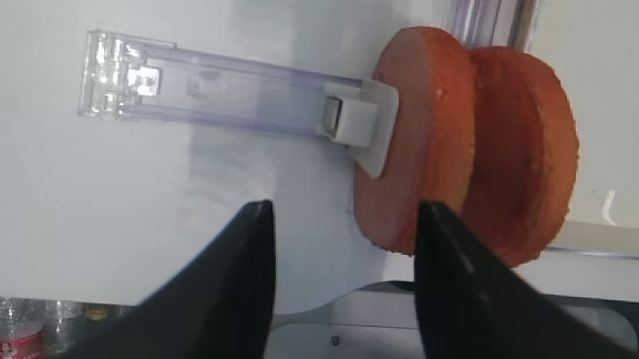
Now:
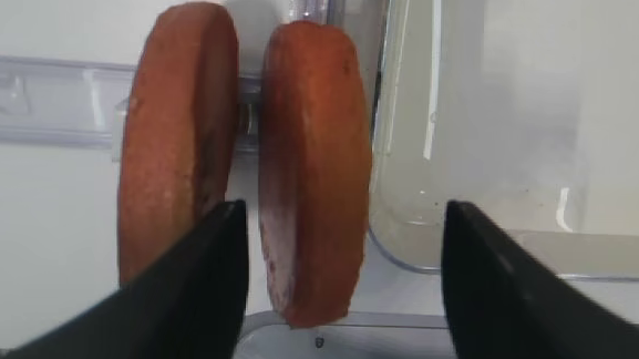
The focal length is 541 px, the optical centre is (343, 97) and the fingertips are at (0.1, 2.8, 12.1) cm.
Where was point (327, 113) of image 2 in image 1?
[552, 109]
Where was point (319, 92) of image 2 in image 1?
[543, 95]
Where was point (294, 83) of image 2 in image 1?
[517, 88]
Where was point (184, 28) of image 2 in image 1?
[450, 43]
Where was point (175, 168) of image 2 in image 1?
[469, 138]
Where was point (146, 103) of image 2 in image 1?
[448, 93]
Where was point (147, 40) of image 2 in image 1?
[429, 49]
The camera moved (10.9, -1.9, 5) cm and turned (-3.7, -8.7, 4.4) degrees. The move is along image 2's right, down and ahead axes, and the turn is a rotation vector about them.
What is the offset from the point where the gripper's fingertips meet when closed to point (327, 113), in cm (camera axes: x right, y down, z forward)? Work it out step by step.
In image 1: (552, 109)
Lens distortion: small
Without the rotation = (552, 109) rotated by (3.7, 8.7, -4.4) degrees = (652, 53)
Shift in x = 652 - 327 = 325 px
Pixels from centre = 652 - 343 = 309 px
Depth = (focal length × move right - pixels from centre × move ahead) / shift = (541 × 10.9 - 309 × 5) / 325 = (5896.9 - 1545) / 325 = 4351.9 / 325 = 13.4 cm
Right of the camera = (x - centre x) × depth / focal length = (327 - 343) × 13.4 / 541 = -0.4 cm
Down from the camera = (y - centre y) × depth / focal length = (113 - 97) × 13.4 / 541 = 0.4 cm
From the fingertips = (right, down, depth) - fingertips = (-0.4, 0.4, 13.4) - (0.1, 2.8, 12.1) = (-0.5, -2.4, 1.3) cm
Would closing now pinch that exact spot? no
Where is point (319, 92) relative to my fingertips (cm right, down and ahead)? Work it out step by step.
In image 1: (543, 95)
Lens distortion: small
Without the rotation = (543, 95) rotated by (3.7, 8.7, -4.4) degrees = (641, 39)
Shift in x = 641 - 319 = 322 px
Pixels from centre = 641 - 343 = 298 px
Depth = (focal length × move right - pixels from centre × move ahead) / shift = (541 × 10.9 - 298 × 5) / 322 = (5896.9 - 1490) / 322 = 4406.9 / 322 = 13.7 cm
Right of the camera = (x - centre x) × depth / focal length = (319 - 343) × 13.7 / 541 = -0.6 cm
Down from the camera = (y - centre y) × depth / focal length = (92 - 97) × 13.7 / 541 = -0.1 cm
From the fingertips = (right, down, depth) - fingertips = (-0.6, -0.1, 13.7) - (0.1, 2.8, 12.1) = (-0.7, -2.9, 1.6) cm
Would closing now pinch that exact spot? no
